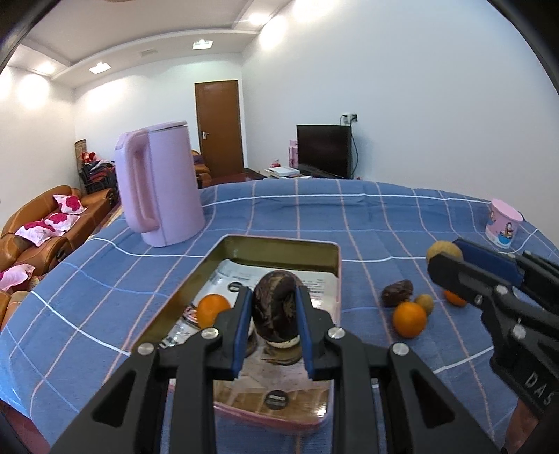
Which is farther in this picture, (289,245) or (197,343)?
(289,245)

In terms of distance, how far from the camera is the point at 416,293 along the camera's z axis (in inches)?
8.55

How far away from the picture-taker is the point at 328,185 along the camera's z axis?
0.425 metres

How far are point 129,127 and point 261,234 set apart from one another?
425.7cm

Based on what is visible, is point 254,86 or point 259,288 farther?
point 254,86

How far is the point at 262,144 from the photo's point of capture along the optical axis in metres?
3.330

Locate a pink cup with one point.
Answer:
[503, 223]

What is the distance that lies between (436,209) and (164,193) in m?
0.547

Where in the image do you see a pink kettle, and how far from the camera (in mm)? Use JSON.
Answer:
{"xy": [157, 185], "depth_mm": 306}

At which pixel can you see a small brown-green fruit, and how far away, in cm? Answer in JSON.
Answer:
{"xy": [426, 302], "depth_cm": 17.8}

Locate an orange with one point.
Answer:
(211, 309)

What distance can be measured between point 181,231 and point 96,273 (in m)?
0.177

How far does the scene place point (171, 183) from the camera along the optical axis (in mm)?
320

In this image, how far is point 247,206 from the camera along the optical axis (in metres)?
0.433

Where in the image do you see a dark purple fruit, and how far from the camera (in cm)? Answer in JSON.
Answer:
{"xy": [273, 296], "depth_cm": 11.2}

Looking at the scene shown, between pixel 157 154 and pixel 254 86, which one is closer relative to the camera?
pixel 157 154

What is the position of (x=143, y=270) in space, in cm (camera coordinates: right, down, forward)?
(-20.3, 4.9, 28.7)

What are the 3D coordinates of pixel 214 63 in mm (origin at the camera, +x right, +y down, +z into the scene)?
(-1175, -3483, 3065)

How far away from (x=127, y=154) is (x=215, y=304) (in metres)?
0.232

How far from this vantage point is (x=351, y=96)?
1.384 metres

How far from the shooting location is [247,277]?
26.8 cm

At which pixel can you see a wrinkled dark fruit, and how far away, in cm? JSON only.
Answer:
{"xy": [396, 293], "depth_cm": 19.1}

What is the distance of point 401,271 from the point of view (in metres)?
0.256
